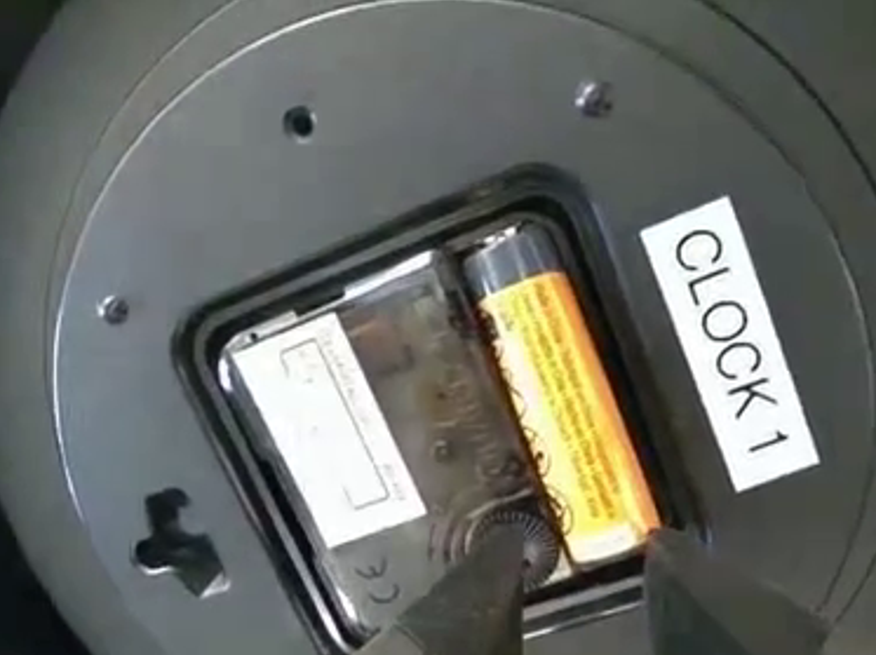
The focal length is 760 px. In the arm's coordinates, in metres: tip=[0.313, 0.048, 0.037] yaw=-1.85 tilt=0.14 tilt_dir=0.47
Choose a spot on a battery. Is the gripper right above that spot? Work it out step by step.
Battery: pixel (560, 419)
Where the gripper would land: (580, 556)
Offset right in the image ≈ -0.004 m
Offset up in the image ≈ 0.020 m
Image right, in the arm's axes = (cos(yaw), sin(yaw)) = (cos(-1.85), sin(-1.85)) = (-0.276, -0.961)
Image up, in the arm's axes = (-sin(yaw), cos(yaw)) = (0.961, -0.276)
Move = offset right · image right + offset up · image up = -0.004 · (-0.276, -0.961) + 0.020 · (0.961, -0.276) = (0.020, -0.002) m
Goal = tip + move = (0.313, 0.048) + (0.020, -0.002) = (0.333, 0.046) m
Distance to move = √(0.020² + (-0.002)²) = 0.02010 m
Lined up (within 0.02 m)? 0.02010 ≥ 0.02, so no
